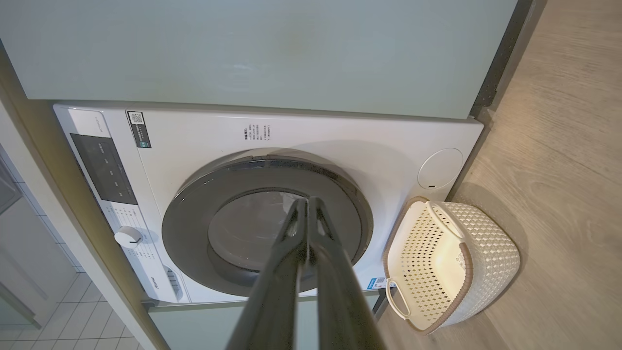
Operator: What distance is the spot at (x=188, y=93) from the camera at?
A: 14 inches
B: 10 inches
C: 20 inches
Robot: A
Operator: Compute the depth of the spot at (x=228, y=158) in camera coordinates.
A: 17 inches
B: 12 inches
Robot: A
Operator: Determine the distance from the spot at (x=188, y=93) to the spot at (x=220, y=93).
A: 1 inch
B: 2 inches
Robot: B
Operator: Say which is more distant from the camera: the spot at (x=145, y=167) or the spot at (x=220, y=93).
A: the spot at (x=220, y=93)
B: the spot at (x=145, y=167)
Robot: B
